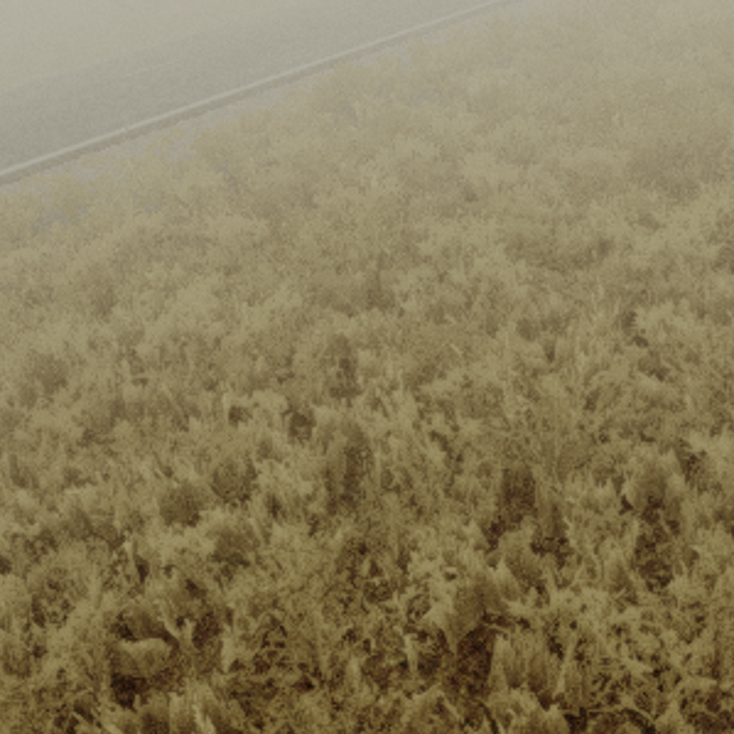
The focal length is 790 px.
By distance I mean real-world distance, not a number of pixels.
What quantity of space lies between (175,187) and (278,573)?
5.51 metres

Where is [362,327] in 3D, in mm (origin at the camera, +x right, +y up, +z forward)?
(-49, 335, 5963)

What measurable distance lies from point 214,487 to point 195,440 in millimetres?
338

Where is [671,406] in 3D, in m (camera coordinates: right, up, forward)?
(1.76, -0.18, 4.84)

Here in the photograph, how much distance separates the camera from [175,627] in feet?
13.7

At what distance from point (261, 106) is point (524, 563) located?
9832 millimetres

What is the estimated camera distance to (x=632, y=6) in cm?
1204

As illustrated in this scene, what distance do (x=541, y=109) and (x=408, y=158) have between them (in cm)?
241

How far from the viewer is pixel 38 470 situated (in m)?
5.34

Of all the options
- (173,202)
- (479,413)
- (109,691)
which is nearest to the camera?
(109,691)

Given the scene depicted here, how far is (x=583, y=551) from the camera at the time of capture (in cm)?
401

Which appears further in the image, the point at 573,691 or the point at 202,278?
the point at 202,278

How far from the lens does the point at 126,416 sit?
5.89 metres

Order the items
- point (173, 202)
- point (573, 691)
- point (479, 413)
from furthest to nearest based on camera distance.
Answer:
point (173, 202), point (479, 413), point (573, 691)

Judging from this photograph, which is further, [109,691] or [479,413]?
[479,413]

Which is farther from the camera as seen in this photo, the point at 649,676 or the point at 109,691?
the point at 109,691

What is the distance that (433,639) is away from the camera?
4044 mm

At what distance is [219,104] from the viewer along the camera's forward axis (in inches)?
490

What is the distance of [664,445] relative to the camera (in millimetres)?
4522

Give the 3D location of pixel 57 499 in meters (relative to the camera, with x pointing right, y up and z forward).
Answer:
(-1.88, -0.76, 4.88)

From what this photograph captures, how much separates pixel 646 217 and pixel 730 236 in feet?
3.04

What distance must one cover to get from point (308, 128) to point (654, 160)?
4563 mm

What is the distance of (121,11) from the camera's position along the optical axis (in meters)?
25.0
